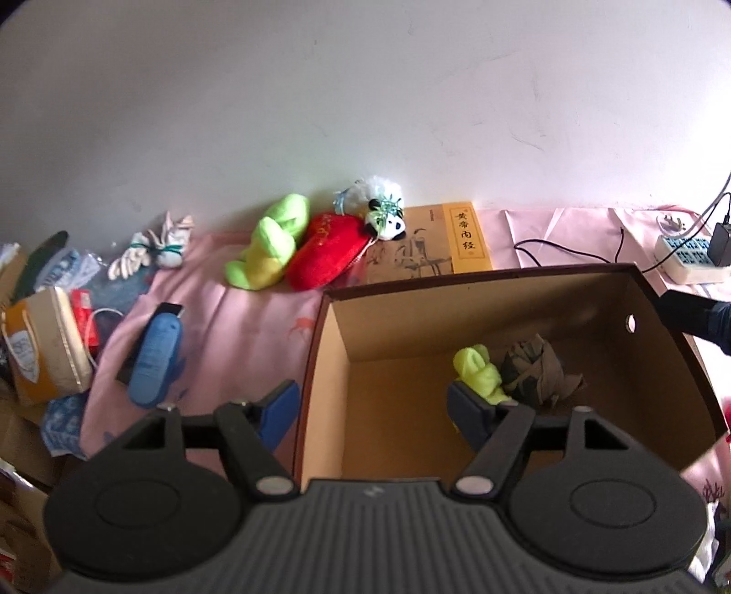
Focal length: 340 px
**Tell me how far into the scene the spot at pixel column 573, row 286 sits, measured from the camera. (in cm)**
Roughly 30.0 centimetres.

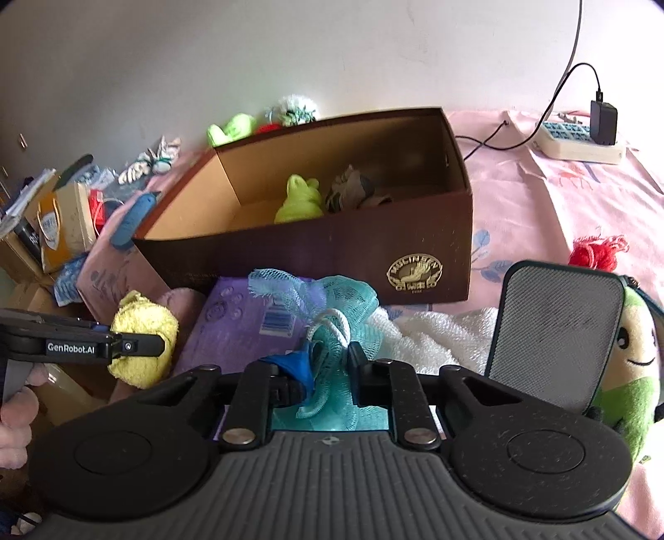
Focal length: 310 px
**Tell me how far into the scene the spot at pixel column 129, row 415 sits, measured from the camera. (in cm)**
Roughly 5.4 centimetres.

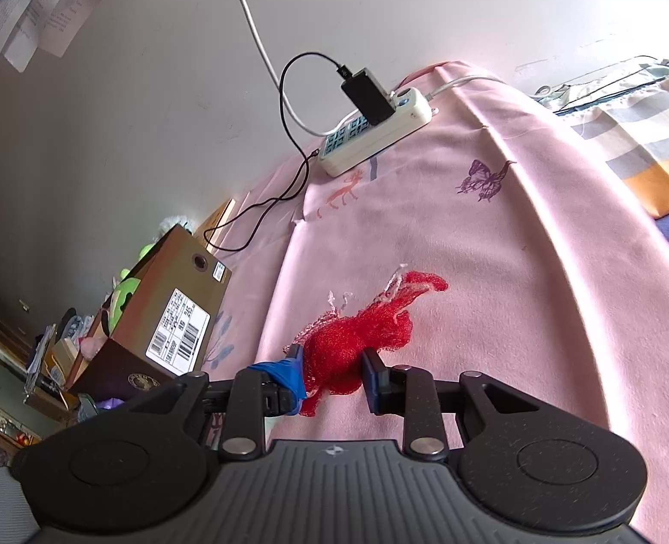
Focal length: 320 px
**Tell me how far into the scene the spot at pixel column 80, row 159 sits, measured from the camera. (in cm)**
Roughly 63.9 centimetres.

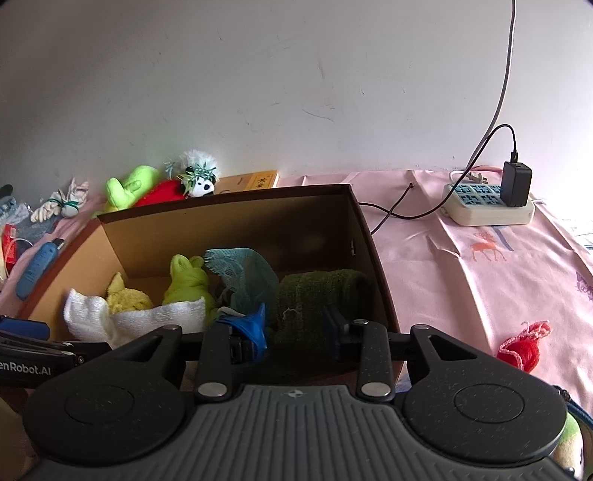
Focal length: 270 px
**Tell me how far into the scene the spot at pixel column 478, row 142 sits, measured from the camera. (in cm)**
Roughly 51.1 centimetres.

